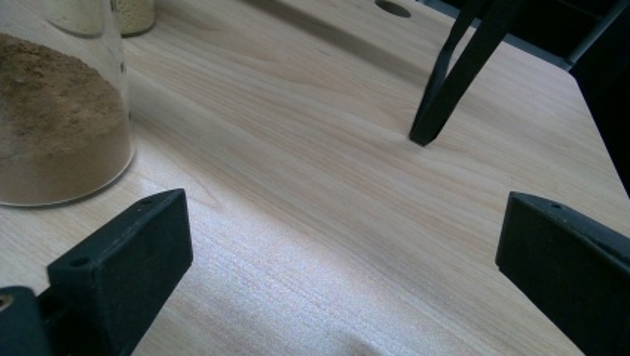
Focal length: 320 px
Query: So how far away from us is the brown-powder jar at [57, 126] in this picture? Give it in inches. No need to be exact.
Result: ~4in.
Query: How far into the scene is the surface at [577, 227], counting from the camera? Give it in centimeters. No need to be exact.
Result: ~7cm.
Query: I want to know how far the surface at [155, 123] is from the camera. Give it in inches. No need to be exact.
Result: ~6in.
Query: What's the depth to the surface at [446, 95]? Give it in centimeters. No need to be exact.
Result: ~18cm.
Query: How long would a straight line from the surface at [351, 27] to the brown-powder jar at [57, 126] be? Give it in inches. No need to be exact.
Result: ~11in.
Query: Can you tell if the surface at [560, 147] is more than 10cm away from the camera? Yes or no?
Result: Yes.
